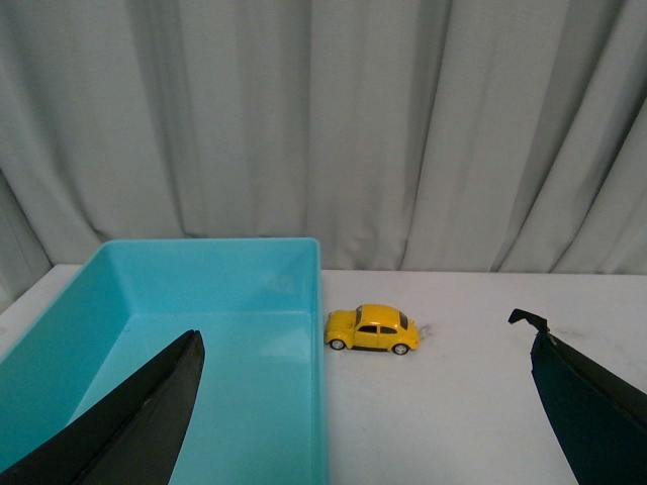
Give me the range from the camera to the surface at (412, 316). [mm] 499 millimetres
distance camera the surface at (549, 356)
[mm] 92 millimetres
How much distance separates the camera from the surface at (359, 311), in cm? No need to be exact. 45 centimetres
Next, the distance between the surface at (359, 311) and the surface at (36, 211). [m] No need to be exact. 0.44 metres
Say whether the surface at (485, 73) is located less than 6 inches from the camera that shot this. no
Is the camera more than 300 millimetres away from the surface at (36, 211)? yes
